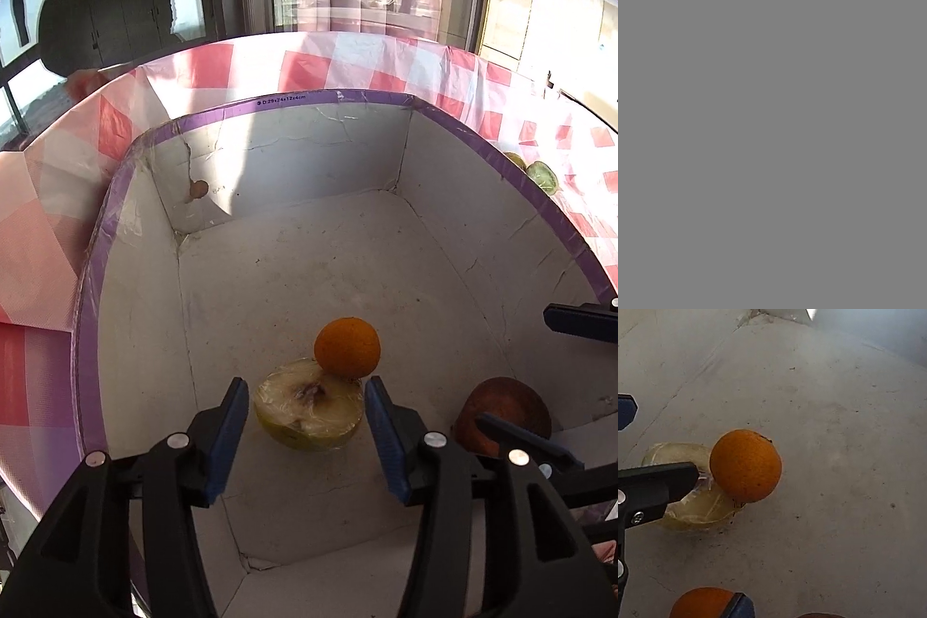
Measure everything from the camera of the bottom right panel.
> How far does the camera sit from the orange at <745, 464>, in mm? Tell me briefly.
About 168 mm from the camera.
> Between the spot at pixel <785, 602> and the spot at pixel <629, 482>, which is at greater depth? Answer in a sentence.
The spot at pixel <785, 602> is deeper.
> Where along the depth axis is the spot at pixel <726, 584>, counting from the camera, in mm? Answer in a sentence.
The depth is 189 mm.
